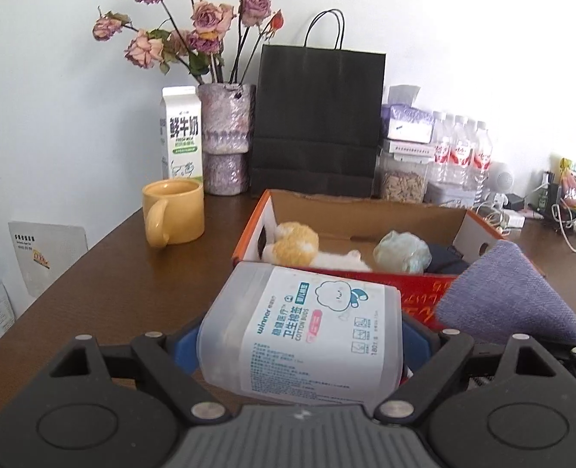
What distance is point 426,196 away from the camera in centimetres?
67.4

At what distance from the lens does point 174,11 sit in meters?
0.61

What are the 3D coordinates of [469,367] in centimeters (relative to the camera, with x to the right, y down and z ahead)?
(5.5, 4.0, 8.0)

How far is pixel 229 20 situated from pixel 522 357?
60.6cm

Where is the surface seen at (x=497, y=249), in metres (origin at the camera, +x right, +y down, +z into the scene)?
(0.154, 0.011, 0.200)

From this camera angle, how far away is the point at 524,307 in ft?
0.49

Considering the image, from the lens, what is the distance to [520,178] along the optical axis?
722 millimetres

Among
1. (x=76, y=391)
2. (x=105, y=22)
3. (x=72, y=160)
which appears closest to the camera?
(x=76, y=391)

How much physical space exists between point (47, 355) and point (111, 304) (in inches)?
3.96

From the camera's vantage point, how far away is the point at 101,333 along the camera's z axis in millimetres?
270

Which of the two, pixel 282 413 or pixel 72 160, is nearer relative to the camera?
pixel 282 413

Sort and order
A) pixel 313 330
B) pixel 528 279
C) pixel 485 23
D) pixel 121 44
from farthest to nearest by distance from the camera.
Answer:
1. pixel 121 44
2. pixel 485 23
3. pixel 528 279
4. pixel 313 330

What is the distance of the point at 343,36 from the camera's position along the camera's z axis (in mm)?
581

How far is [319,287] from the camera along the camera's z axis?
0.13 m

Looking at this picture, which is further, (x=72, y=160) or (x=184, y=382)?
(x=72, y=160)

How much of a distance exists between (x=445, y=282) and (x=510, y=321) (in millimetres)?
114

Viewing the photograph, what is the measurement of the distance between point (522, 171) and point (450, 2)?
19.58 inches

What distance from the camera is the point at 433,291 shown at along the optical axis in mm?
270

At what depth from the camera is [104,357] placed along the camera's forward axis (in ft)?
0.27

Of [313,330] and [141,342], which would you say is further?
[313,330]

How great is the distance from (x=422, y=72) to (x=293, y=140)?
14.26 inches

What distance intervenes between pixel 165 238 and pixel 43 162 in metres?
0.73

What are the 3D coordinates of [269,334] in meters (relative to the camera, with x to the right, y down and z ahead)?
(-0.007, 0.037, 0.115)
